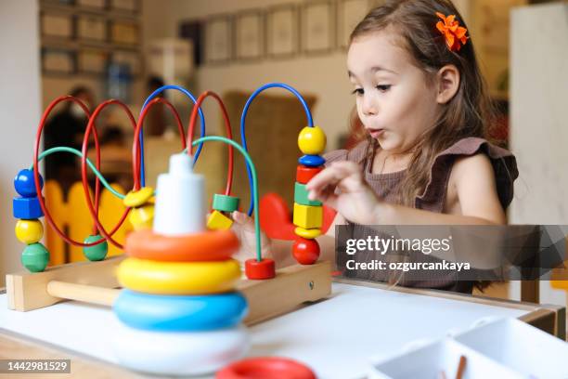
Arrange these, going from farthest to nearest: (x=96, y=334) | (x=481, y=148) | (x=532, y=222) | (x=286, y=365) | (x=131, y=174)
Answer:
1. (x=131, y=174)
2. (x=532, y=222)
3. (x=481, y=148)
4. (x=96, y=334)
5. (x=286, y=365)

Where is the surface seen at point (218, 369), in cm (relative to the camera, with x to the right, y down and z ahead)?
(-5, 13, 46)

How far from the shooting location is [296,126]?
3.12 metres

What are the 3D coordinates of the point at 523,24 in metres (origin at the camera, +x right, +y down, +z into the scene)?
(0.78, -0.54, 2.05)

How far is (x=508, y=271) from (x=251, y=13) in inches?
187

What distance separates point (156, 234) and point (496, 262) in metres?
0.50

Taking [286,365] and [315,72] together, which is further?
[315,72]

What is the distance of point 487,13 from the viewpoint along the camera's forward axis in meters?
4.40

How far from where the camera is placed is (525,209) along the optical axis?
2033 mm

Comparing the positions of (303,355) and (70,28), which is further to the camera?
(70,28)

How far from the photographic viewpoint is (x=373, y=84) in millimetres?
915

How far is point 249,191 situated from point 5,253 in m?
1.10

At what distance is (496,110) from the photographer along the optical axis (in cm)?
111

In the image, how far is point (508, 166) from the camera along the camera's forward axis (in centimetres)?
87

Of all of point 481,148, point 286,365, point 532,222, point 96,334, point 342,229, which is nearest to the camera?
point 286,365

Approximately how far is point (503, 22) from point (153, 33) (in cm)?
306

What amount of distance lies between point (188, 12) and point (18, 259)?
405 cm

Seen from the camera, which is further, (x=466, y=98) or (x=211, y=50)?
(x=211, y=50)

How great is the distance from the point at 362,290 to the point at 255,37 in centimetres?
473

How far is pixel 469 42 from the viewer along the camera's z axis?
1007 mm

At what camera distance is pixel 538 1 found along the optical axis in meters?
4.89

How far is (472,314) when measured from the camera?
24.5 inches

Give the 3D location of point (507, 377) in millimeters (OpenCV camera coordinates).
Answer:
(155, 131, 439)
